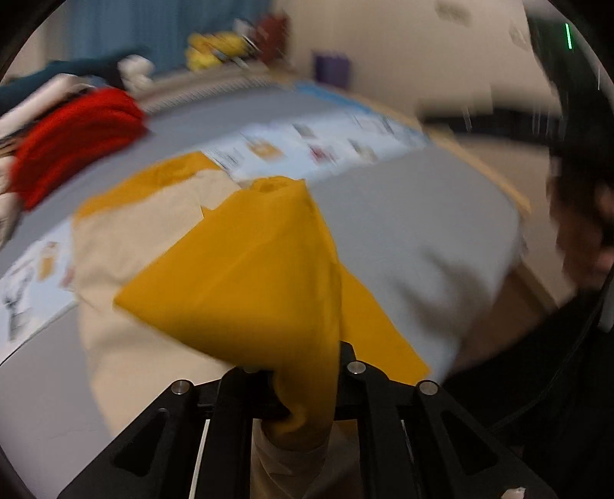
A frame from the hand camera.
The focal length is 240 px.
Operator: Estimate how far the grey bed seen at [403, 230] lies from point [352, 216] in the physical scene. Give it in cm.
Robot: 9.7
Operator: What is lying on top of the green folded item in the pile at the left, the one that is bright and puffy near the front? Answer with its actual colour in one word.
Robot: Red
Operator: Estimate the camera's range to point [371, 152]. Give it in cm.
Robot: 60.5
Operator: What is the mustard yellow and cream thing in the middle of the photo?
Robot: A piece of cloth
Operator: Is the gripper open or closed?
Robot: The gripper is closed on the cloth.
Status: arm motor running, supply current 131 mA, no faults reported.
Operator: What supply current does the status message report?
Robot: 131 mA
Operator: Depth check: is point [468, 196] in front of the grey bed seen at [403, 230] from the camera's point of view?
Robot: no
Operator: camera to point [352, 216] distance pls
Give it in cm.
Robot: 41.4
